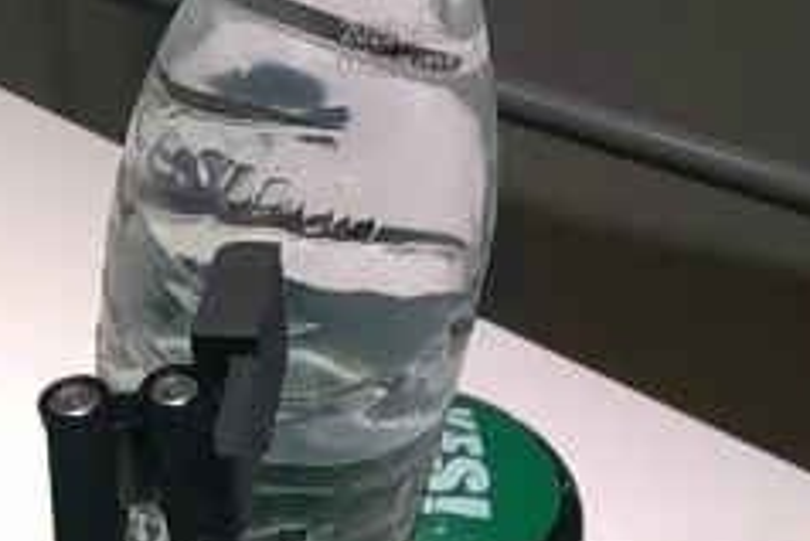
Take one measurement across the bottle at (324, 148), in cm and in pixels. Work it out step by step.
Real size ≈ 5.4 cm
Edge pixels: (138, 105), (493, 187)
Size in the image = √((493 - 138)² + (187 - 105)²) = 364 px
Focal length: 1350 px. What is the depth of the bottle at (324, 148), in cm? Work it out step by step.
Depth = focal length × real size / size in the image = 1350 × 5.4 / 364 = 20.0 cm
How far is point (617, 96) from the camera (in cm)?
89.0
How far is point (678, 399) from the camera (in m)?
0.98
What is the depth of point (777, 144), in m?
0.87
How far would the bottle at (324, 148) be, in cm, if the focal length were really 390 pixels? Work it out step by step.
Depth = focal length × real size / size in the image = 390 × 5.4 / 364 = 5.8 cm
